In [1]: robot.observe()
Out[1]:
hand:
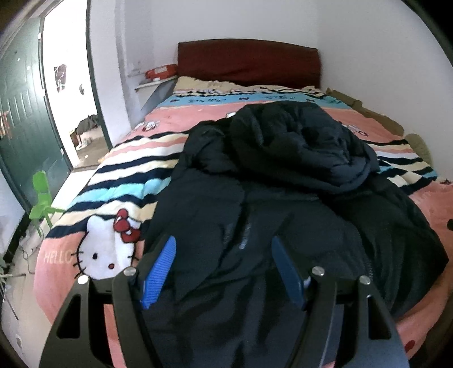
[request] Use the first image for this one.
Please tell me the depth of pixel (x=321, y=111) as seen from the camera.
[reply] 25 centimeters
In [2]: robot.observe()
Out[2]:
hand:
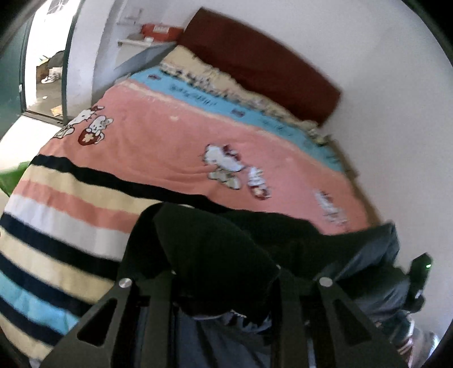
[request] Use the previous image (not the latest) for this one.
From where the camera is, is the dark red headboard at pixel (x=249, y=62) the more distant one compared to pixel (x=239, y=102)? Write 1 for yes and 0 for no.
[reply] 1
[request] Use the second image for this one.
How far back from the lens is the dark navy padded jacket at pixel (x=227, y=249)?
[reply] 8 centimeters
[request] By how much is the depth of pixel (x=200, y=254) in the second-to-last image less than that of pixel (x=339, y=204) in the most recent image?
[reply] 59 centimeters
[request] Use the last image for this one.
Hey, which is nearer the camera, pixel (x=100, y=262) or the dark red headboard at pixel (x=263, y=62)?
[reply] Pixel (x=100, y=262)
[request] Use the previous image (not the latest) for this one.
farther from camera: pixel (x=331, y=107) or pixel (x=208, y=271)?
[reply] Pixel (x=331, y=107)
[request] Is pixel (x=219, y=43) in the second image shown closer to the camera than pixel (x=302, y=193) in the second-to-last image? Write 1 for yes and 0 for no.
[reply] 0
